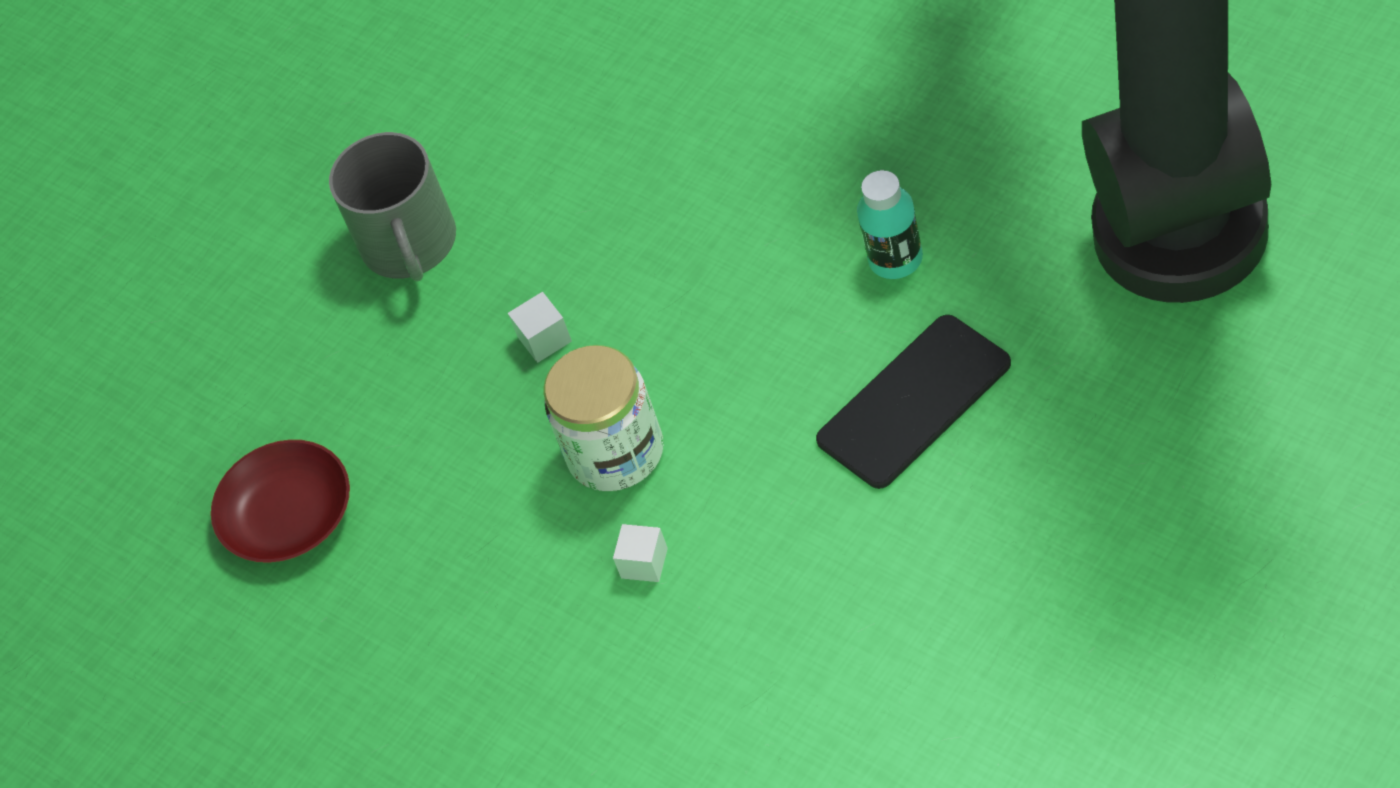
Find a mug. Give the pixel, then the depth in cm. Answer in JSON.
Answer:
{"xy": [384, 185], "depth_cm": 245.6}

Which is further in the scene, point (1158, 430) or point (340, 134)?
point (340, 134)

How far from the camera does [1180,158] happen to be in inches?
84.92

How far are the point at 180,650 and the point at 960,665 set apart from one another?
62.2 cm

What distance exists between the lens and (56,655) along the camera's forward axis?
2.281m

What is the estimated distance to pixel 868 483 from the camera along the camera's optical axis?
222.7cm

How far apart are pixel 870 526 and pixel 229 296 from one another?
2.038 feet

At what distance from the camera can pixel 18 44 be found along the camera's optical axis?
267.6cm

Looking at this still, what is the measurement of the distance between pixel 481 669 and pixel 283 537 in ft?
0.713

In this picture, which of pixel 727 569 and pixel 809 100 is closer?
pixel 727 569

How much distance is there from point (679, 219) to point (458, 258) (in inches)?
7.59

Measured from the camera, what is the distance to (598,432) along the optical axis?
2.202m

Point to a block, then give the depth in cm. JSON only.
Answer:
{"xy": [540, 327], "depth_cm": 233.3}

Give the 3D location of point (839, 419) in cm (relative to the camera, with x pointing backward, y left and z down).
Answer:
(-226.0, -11.1, 2.0)

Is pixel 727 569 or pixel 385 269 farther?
pixel 385 269

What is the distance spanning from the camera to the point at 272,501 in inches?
91.40

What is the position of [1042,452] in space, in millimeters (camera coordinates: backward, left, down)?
(-2218, -267, 46)

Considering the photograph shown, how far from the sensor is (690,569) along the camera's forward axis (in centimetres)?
221.7

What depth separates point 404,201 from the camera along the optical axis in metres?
2.359
